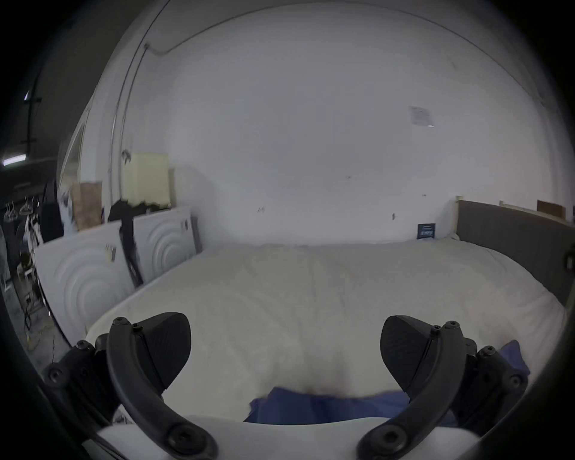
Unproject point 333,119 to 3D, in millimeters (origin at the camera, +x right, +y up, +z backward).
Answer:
(324, 787, -1010)

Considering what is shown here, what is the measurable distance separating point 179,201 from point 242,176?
2.356 ft

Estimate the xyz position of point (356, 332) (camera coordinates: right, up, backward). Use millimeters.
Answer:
(179, -264, -368)

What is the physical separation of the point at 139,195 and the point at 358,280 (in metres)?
1.499

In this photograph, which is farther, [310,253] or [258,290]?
[310,253]

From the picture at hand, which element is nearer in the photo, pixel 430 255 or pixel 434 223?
pixel 430 255

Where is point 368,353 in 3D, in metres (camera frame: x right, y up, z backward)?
(0.186, -0.281, -0.296)

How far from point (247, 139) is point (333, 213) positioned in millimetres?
851

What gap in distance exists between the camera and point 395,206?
3.485 ft

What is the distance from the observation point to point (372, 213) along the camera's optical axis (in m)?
1.108

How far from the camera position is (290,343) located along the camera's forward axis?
0.360 metres

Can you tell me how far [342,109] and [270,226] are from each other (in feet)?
3.367

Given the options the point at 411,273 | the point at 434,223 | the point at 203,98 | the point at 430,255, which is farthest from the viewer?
the point at 203,98

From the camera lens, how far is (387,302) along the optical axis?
1.525ft

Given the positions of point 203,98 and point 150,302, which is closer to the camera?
point 150,302

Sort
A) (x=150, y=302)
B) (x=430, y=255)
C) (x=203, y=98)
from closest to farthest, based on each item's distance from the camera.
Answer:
1. (x=150, y=302)
2. (x=430, y=255)
3. (x=203, y=98)

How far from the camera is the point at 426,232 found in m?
1.039

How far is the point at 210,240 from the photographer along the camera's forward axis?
141.3cm

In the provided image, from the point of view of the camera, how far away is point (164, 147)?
4.302 ft

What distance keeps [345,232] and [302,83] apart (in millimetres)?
1182

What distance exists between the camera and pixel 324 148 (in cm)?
107.7

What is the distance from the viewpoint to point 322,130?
3.439 ft

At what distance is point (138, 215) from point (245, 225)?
79.4cm
